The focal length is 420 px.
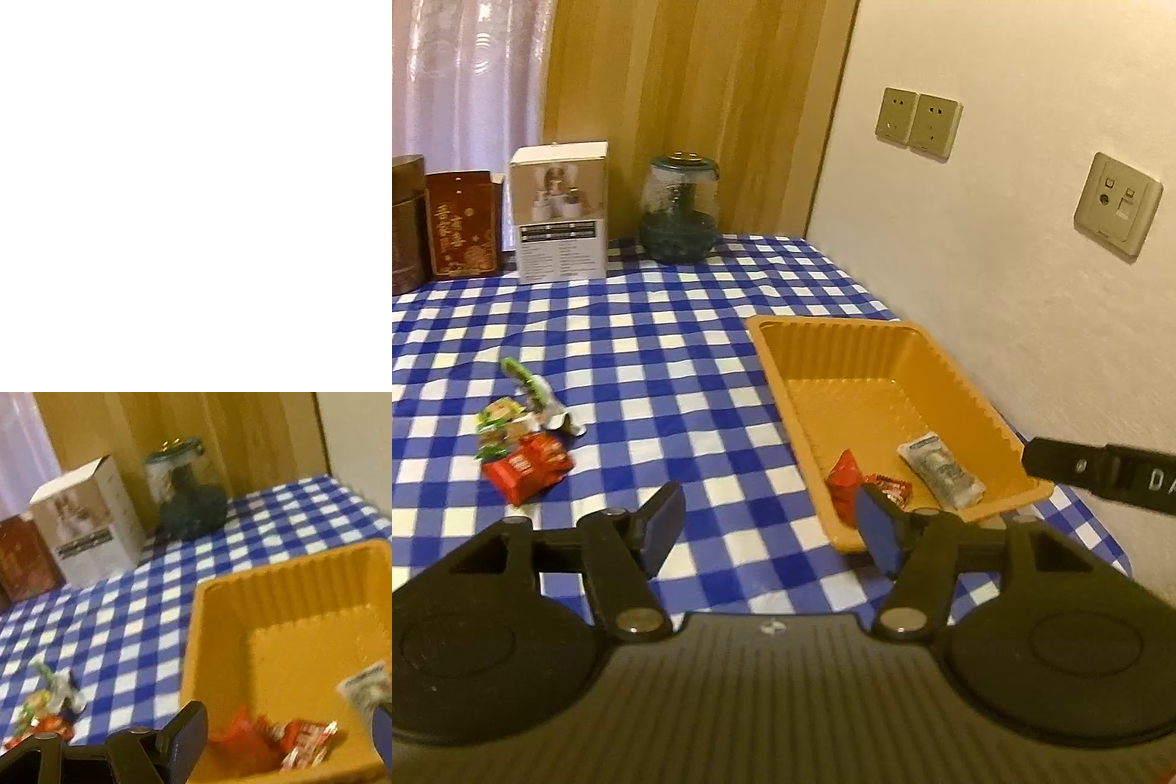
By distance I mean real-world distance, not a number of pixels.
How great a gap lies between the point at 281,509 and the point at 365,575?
328 mm

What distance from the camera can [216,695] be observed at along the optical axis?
1.201ft

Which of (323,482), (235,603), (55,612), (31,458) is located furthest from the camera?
(31,458)

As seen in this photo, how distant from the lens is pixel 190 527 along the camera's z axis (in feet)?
2.422

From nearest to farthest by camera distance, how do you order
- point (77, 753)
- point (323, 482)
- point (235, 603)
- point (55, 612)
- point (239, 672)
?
point (77, 753) → point (239, 672) → point (235, 603) → point (55, 612) → point (323, 482)

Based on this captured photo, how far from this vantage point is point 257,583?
46.0 centimetres

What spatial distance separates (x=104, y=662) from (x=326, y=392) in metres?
0.579

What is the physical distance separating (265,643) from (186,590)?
19.6 cm

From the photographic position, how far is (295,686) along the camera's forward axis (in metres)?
0.388

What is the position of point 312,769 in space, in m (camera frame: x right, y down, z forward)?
(0.068, 0.111, 0.237)

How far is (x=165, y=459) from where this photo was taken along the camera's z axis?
26.97 inches

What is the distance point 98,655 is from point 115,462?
400mm

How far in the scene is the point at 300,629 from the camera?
453 millimetres

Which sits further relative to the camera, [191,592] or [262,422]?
[262,422]

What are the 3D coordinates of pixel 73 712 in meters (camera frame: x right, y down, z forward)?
(-0.149, 0.142, 0.477)

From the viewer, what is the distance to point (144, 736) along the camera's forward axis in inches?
3.76

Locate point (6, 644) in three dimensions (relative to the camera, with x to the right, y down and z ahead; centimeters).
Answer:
(-33.3, 9.2, 68.5)

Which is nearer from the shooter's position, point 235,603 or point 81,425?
point 235,603

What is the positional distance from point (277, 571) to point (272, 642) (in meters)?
0.077

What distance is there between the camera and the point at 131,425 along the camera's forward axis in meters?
0.758

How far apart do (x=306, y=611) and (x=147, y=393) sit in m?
0.519

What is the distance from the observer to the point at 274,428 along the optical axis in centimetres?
77.5
